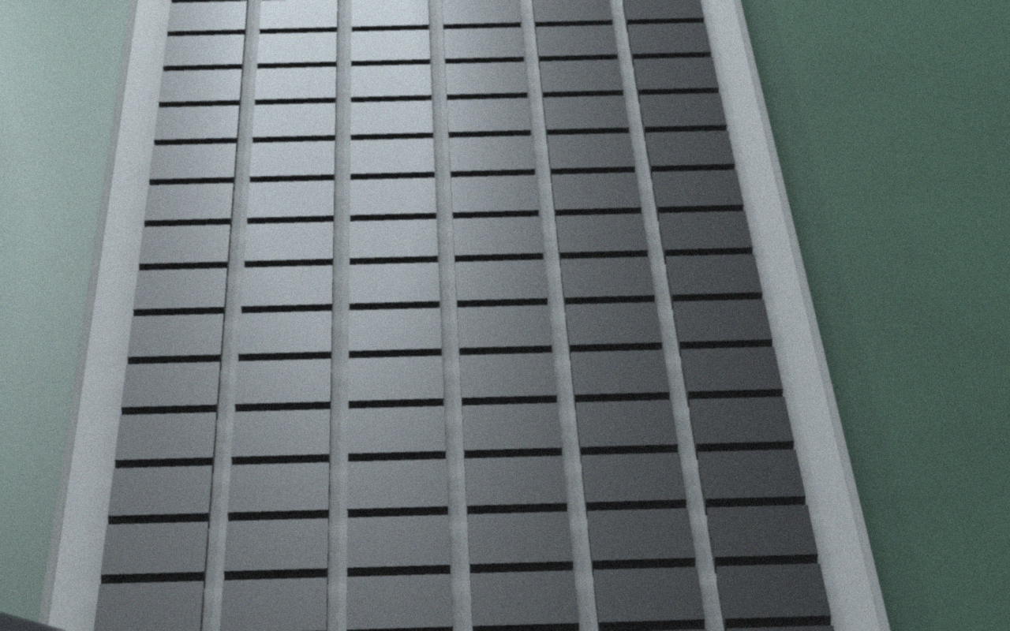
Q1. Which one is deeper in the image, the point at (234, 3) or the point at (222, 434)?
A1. the point at (234, 3)

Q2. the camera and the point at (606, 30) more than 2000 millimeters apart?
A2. no

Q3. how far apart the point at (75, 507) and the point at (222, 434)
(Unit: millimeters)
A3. roughly 33 millimeters

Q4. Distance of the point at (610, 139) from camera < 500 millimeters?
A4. no

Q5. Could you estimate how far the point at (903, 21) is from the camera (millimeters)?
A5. roughly 860 millimeters

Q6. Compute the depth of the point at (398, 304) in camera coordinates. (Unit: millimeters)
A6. roughly 696 millimeters

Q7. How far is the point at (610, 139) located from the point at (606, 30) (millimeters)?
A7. roughly 57 millimeters

